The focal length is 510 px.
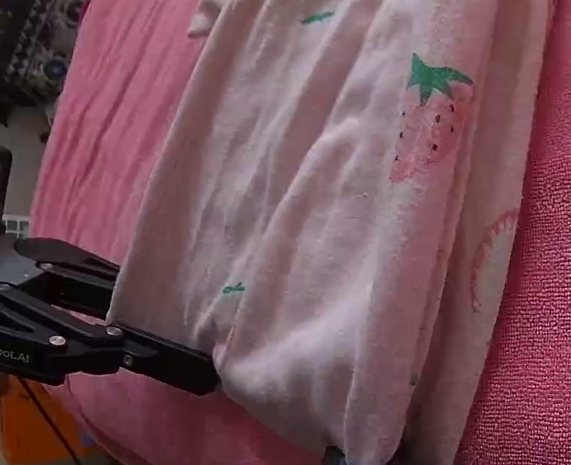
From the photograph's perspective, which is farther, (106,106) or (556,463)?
(106,106)

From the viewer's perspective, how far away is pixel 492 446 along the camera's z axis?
129 mm

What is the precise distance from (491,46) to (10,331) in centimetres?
20.4

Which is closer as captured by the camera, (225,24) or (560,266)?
(560,266)

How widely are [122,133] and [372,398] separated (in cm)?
34.6

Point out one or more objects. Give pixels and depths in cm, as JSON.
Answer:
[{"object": "garment", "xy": [355, 172], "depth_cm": 14.8}]

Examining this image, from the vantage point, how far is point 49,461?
1.169 metres

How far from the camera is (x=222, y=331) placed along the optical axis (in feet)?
0.679

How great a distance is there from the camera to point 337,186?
154mm

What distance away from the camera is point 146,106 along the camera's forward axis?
37.7 cm

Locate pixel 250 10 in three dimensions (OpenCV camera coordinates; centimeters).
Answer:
(-2.0, -10.8, 23.5)

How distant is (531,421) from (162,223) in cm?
18.3

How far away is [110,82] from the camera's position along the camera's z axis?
46.9cm

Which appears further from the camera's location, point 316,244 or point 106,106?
point 106,106

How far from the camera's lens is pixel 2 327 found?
192 mm

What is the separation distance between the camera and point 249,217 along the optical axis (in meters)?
0.210

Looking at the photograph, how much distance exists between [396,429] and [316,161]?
0.084 m

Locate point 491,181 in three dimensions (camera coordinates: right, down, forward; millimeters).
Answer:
(55, -15, 132)
